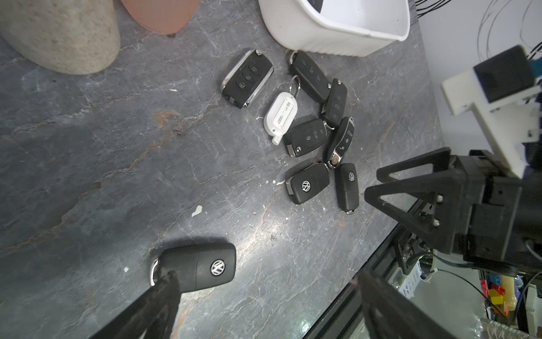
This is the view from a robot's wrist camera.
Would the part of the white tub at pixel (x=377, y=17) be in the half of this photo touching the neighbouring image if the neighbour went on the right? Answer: yes
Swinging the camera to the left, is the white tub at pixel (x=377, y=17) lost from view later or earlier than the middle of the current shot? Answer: earlier
